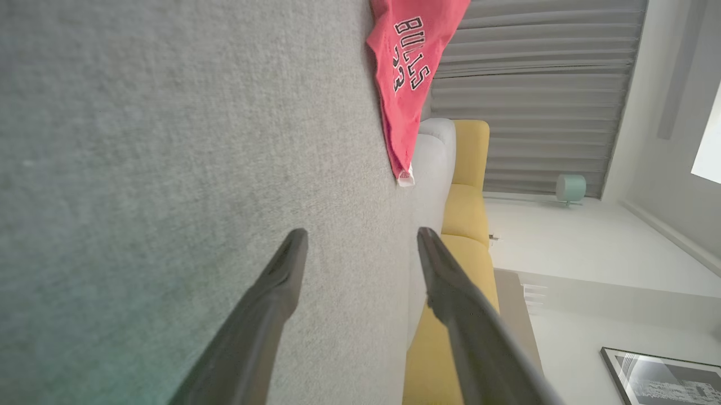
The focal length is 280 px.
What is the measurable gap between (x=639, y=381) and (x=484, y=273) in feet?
3.276

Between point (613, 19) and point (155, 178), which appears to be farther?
point (613, 19)

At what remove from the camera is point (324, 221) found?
14.7 centimetres

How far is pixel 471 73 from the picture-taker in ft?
10.494

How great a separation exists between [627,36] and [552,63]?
706 millimetres

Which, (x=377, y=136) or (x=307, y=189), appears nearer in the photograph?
(x=307, y=189)

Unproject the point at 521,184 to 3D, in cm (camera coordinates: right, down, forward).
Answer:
(204.8, -38.3, 348.7)

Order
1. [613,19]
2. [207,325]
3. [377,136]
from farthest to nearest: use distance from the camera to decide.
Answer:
[613,19] → [377,136] → [207,325]

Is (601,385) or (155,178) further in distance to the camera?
(601,385)

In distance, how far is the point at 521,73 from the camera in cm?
304.3

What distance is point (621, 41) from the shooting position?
265.2 cm

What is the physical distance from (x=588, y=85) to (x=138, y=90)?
13.202ft

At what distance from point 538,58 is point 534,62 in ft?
0.153

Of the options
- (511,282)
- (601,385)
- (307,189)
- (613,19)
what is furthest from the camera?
(613,19)

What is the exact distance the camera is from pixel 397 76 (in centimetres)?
23.4

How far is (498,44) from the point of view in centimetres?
301.2

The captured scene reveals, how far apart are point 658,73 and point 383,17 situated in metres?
4.078

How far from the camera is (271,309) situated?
2.81 inches

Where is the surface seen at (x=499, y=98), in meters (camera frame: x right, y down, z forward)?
(1.634, -1.375, 3.199)

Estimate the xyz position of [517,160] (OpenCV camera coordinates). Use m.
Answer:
(1.944, -0.674, 3.391)

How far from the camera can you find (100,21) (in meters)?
0.057

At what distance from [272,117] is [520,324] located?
1.724 meters

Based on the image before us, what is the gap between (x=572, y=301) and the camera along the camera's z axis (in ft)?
5.998
